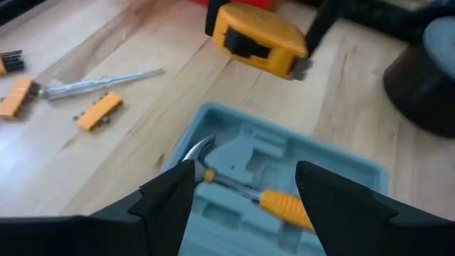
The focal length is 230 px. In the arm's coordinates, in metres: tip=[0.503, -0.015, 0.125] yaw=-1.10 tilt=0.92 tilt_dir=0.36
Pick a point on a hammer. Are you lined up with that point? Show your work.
Hammer: pixel (242, 188)
Spot straight below the gripper: (225, 218)
Offset right in the picture: about 0.015 m
Offset up in the picture: about 0.025 m
Picture right, in the arm's axes = (cos(yaw), sin(yaw)) = (cos(-1.10), sin(-1.10)) = (0.454, -0.891)
Picture up, in the arm's axes = (-sin(yaw), cos(yaw)) = (0.891, 0.454)
Move = offset right * picture right + offset up * picture up = 0.015 * (0.454, -0.891) + 0.025 * (0.891, 0.454) = (0.029, -0.002) m
Target = tip + move = (0.503, -0.015) + (0.029, -0.002) = (0.532, -0.017) m
Distance to move = sqrt(0.029^2 + (-0.002)^2) = 0.029 m
Lined up (within 0.02 m)? 0.029 >= 0.02, so no
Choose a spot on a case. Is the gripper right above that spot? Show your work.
Case: pixel (233, 153)
Spot straight below the gripper: (225, 218)
Offset right in the picture: about 0.008 m
Offset up in the picture: about 0.061 m
Picture right, in the arm's axes = (cos(yaw), sin(yaw)) = (cos(-1.10), sin(-1.10)) = (0.454, -0.891)
Picture up, in the arm's axes = (-sin(yaw), cos(yaw)) = (0.891, 0.454)
Move = offset right * picture right + offset up * picture up = 0.008 * (0.454, -0.891) + 0.061 * (0.891, 0.454) = (0.058, 0.021) m
Target = tip + move = (0.503, -0.015) + (0.058, 0.021) = (0.561, 0.006) m
Distance to move = sqrt(0.058^2 + 0.021^2) = 0.062 m
Lined up (within 0.02 m)? 0.062 >= 0.02, so no
